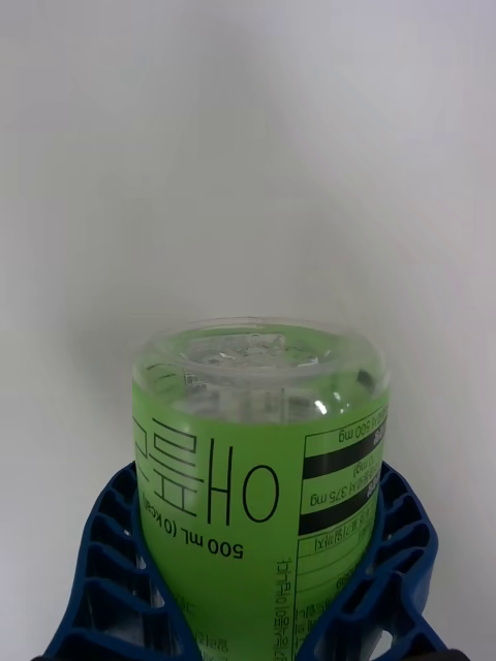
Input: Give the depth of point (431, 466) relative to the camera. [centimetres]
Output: Close to 16.6 centimetres.
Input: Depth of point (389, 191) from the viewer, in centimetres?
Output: Depth: 15.7 centimetres.
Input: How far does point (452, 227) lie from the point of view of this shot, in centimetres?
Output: 15.6 centimetres from the camera.
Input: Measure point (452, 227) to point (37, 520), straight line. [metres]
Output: Approximately 0.216 metres.
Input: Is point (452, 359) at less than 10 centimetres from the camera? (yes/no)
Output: no
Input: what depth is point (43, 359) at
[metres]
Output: Looks like 0.174 metres.
